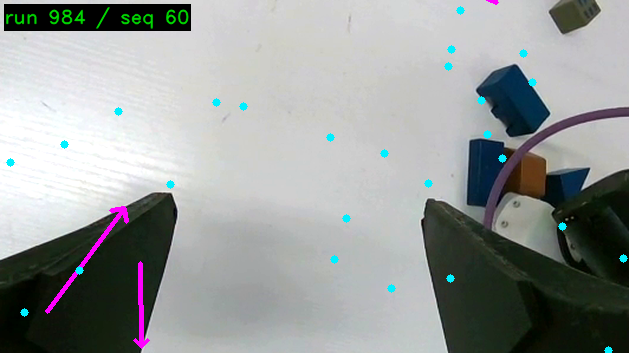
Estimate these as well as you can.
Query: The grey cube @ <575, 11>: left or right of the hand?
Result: right
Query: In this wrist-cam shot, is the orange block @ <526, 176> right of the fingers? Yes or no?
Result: yes
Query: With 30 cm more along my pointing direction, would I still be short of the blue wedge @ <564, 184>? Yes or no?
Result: no
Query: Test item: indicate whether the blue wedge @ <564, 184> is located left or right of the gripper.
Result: right
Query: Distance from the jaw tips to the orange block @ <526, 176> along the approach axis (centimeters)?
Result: roughly 16.7 cm
